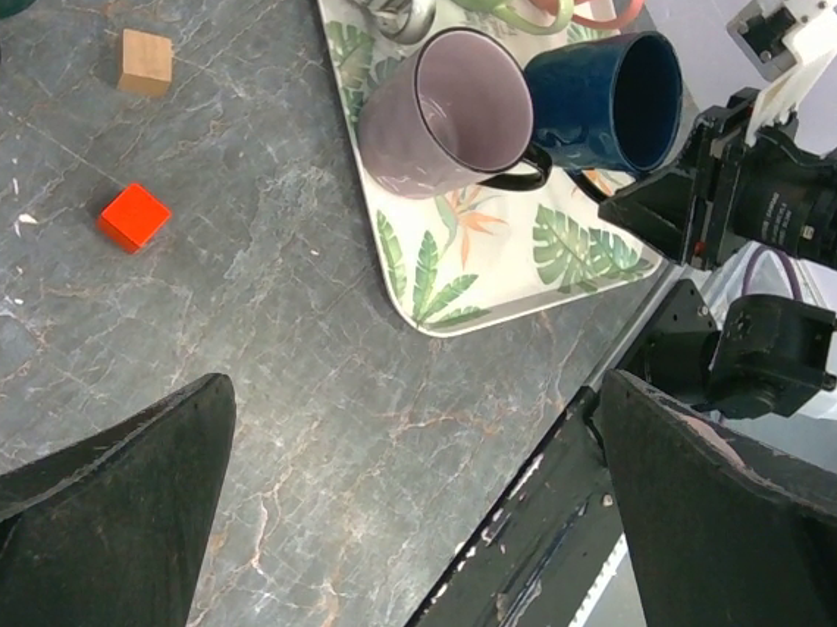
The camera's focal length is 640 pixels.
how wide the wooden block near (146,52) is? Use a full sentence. The wooden block near (146,52) is approximately 0.025 meters in width.
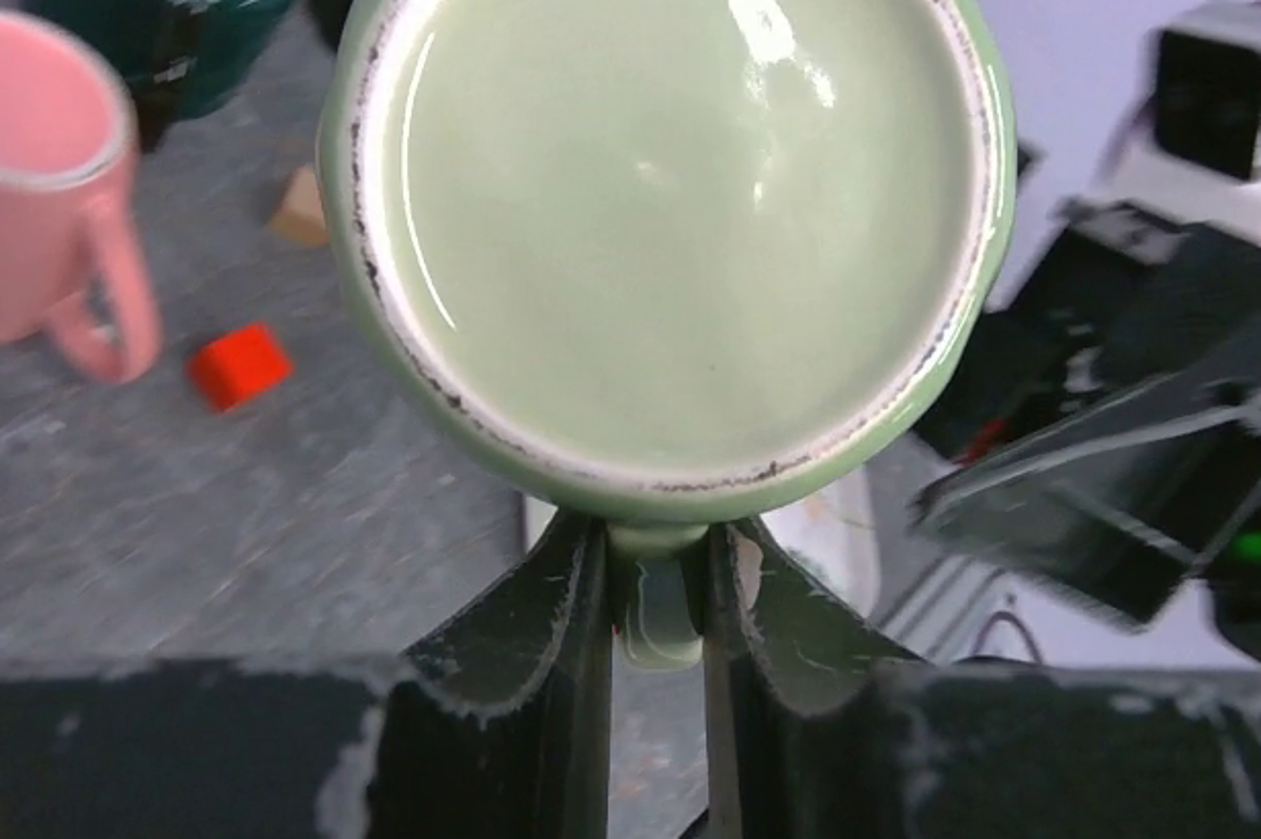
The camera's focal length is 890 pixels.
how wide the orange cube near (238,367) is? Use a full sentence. The orange cube near (238,367) is approximately 0.036 meters in width.
